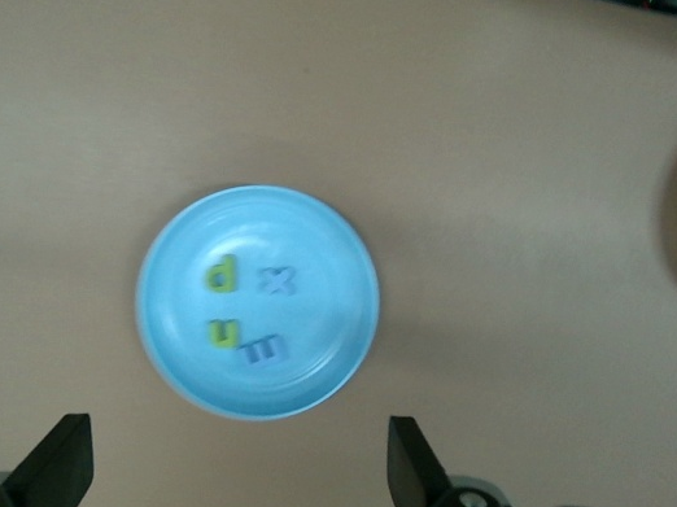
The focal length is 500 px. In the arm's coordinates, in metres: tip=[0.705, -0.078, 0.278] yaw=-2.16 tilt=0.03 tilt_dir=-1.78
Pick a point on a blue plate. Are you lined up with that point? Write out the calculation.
Blue plate: pixel (260, 293)
Where the gripper would land: (251, 300)
Offset right in the picture ≈ 0.008 m
Offset up in the picture ≈ 0.006 m
Picture right, in the arm's axes = (cos(yaw), sin(yaw)) = (cos(-2.16), sin(-2.16)) = (-0.556, -0.831)
Picture up, in the arm's axes = (-sin(yaw), cos(yaw)) = (0.831, -0.556)
Move = offset right × picture right + offset up × picture up = 0.008 × (-0.556, -0.831) + 0.006 × (0.831, -0.556) = (0.001, -0.010) m
Target = tip + move = (0.705, -0.078) + (0.001, -0.010) = (0.706, -0.088) m
Length of the move = √(0.001² + (-0.010)²) = 0.010 m
Lined up (within 0.02 m)? 0.010 < 0.02, so yes
